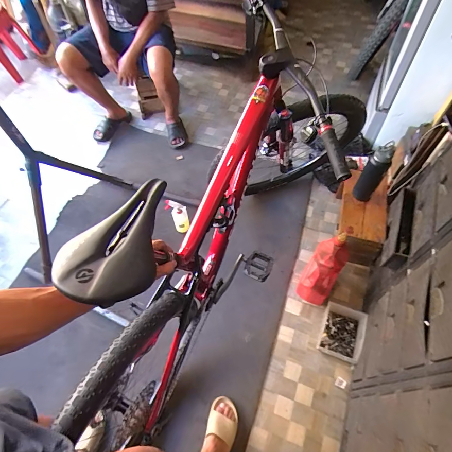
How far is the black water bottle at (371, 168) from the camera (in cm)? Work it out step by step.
Endpoints: (391, 141), (357, 200)
Actual span ≈ 29.4 cm
Span in pixels = sqrt((391 - 357)^2 + (200 - 141)^2) = 68 px
Focal length ≈ 310 px
Depth = focal length * actual span / span in pixels = 310 * 29.4 / 68 = 134.0 cm
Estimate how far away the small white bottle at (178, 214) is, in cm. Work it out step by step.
Endpoints: (167, 199), (185, 233)
Actual span ≈ 19.2 cm
Span in pixels = sqrt((185 - 167)^2 + (233 - 199)^2) = 38 px
Depth = focal length * actual span / span in pixels = 310 * 19.2 / 38 = 156.6 cm
